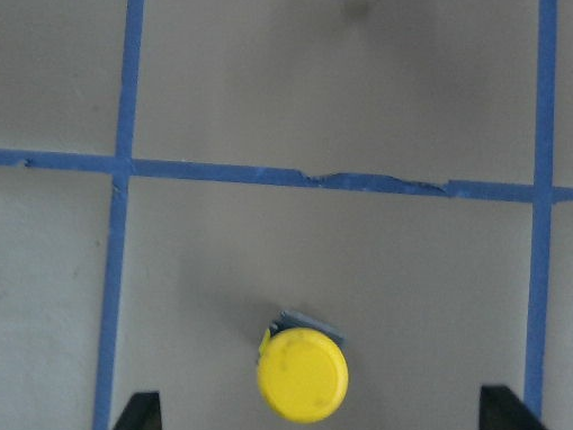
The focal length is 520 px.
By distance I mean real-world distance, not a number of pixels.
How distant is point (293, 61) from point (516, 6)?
0.127 metres

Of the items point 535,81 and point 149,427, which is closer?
point 149,427

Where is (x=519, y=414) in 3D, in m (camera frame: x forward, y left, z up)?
(0.127, -0.056, -0.048)

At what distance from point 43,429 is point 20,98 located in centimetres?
19.5

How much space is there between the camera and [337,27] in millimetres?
298

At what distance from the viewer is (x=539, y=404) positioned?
0.286 m

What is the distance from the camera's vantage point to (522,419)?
12.4cm

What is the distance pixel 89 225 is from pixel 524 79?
259 mm

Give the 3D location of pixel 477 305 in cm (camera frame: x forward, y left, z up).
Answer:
(28.9, -10.5, -5.0)

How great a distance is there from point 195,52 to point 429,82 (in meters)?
0.134

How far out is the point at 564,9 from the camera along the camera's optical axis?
0.951 feet

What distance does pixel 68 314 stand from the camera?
303 millimetres

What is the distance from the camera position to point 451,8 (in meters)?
0.294

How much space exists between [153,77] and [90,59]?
4.0 centimetres

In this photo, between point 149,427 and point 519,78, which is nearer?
point 149,427

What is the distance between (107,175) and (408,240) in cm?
17.6

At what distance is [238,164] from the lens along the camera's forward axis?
0.299m

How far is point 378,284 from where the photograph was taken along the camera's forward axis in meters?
0.292

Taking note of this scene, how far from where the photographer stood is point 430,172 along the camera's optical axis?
0.292m

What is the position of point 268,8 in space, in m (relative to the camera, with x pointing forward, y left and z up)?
(0.300, 0.010, 0.119)

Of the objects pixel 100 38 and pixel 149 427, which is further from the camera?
pixel 100 38
